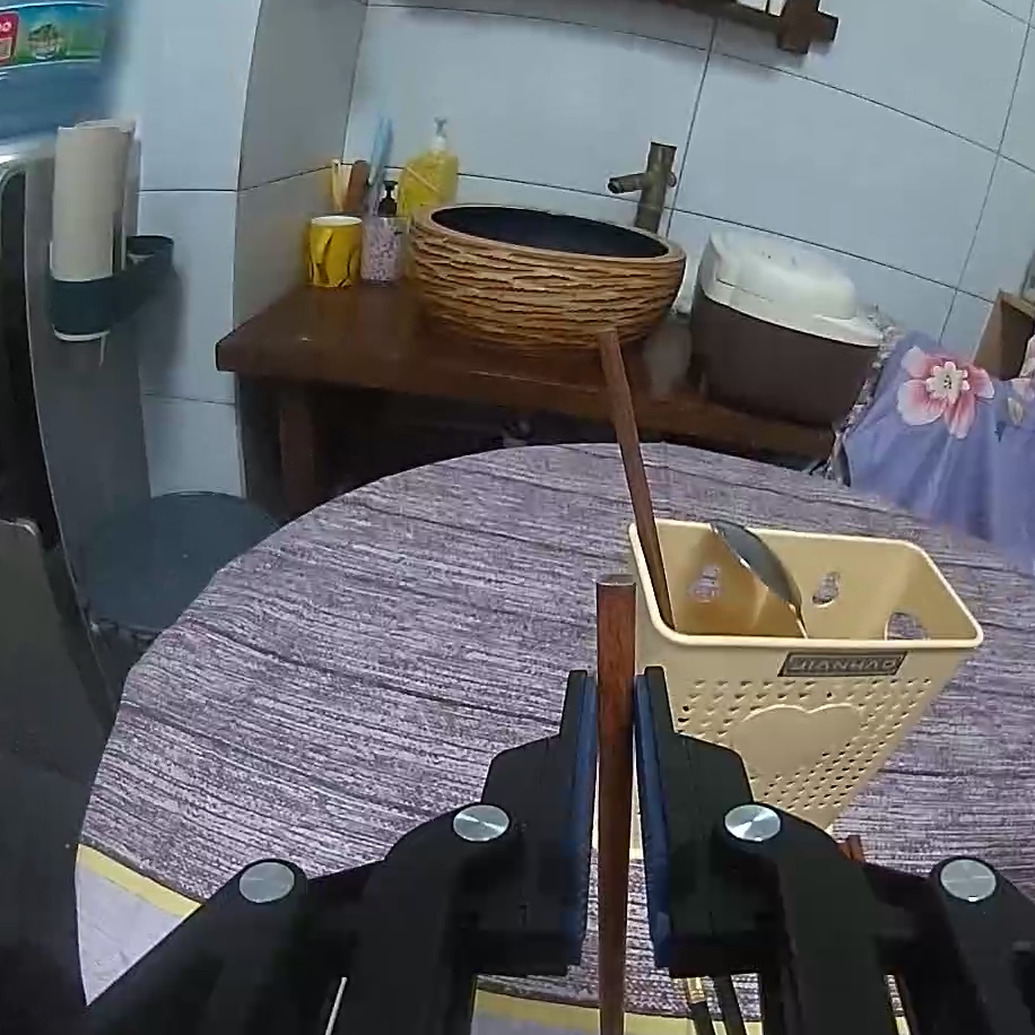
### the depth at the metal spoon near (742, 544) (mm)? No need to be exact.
269 mm.

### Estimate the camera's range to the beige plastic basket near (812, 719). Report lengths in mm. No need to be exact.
258 mm.

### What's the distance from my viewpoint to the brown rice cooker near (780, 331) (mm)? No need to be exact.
744 mm.

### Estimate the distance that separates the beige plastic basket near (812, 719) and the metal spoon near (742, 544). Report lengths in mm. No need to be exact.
76 mm.

